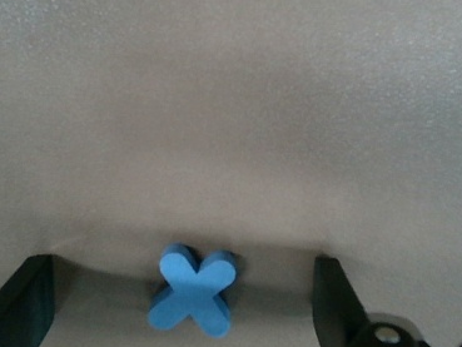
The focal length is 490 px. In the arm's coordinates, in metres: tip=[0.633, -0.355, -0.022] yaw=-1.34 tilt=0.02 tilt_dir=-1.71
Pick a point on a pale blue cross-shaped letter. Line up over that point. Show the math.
Pale blue cross-shaped letter: pixel (194, 287)
Spot straight below the gripper: (183, 289)
Offset right in the image ~ 0.004 m
Offset up in the image ~ 0.011 m
Image right, in the arm's axes = (cos(yaw), sin(yaw)) = (cos(-1.34), sin(-1.34)) = (0.229, -0.973)
Image up, in the arm's axes = (-sin(yaw), cos(yaw)) = (0.973, 0.229)
Move = offset right * image right + offset up * image up = 0.004 * (0.229, -0.973) + 0.011 * (0.973, 0.229) = (0.012, -0.001) m
New position = tip + move = (0.633, -0.355) + (0.012, -0.001) = (0.645, -0.356) m
Length of the move = sqrt(0.012**2 + (-0.001)**2) = 0.012 m
Lined up to begin with (within 0.02 m)? 0.012 < 0.02, so yes
